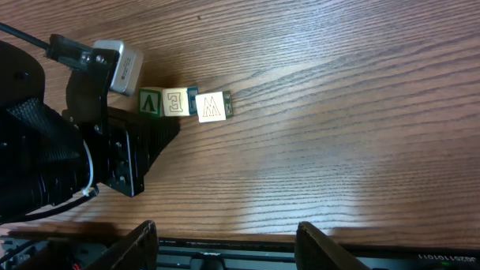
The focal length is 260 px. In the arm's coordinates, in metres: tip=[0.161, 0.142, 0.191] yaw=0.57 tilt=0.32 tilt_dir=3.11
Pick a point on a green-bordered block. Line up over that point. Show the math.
Green-bordered block: at (151, 93)
Going straight down, the gripper lands at: (275, 129)
Error right in the image ~ -0.135 m
Error up in the image ~ 0.039 m
Image right, in the arm's axes = (cos(yaw), sin(yaw)) = (cos(0.57), sin(0.57)) = (0.842, 0.540)
Image up, in the arm's axes = (-sin(yaw), cos(yaw)) = (-0.540, 0.842)
Move = error right * image right + error up * image up = -0.135 * (0.842, 0.540) + 0.039 * (-0.540, 0.842) = (-0.135, -0.040) m
Target = tip + move = (0.161, 0.142) + (-0.135, -0.040) = (0.026, 0.102) m
Distance to move = sqrt((-0.135)**2 + (-0.040)**2) = 0.141 m
Lined up before the move (within 0.02 m)? 0.141 >= 0.02, so no
